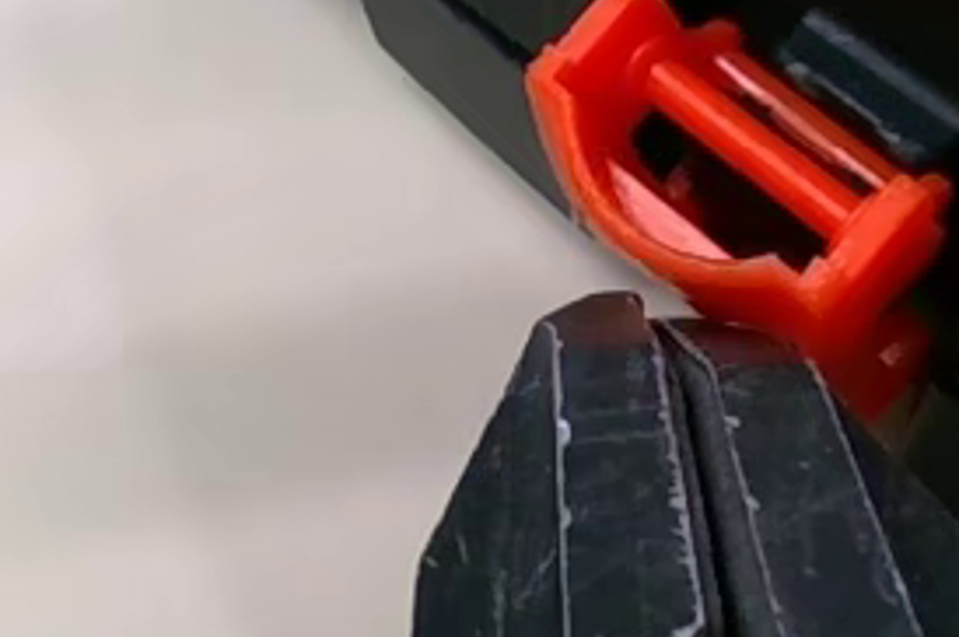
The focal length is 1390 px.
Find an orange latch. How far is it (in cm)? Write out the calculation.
Pixel: (747, 180)
Edge pixels: (549, 46), (925, 320)
Apparent size = √((925 - 549)² + (320 - 46)²) = 465 px
Actual size ≈ 3.5 cm
Distance = focal length × actual size / apparent size = 1390 × 3.5 / 465 = 10.5 cm
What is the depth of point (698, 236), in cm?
10.6
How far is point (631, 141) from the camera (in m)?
0.11
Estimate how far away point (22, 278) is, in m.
0.14
